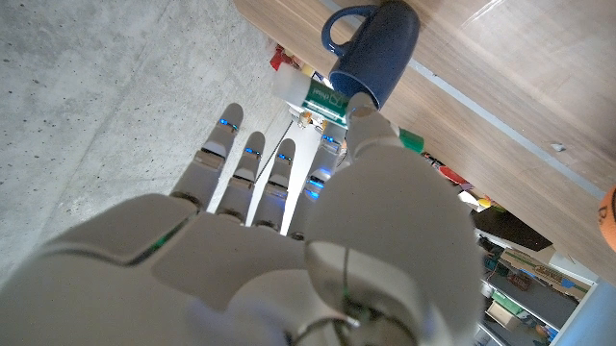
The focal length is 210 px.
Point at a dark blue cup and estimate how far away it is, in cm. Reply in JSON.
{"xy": [367, 72], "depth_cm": 24.7}
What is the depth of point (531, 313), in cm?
158.7
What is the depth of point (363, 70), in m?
0.25
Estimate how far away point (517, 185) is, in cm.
45.0
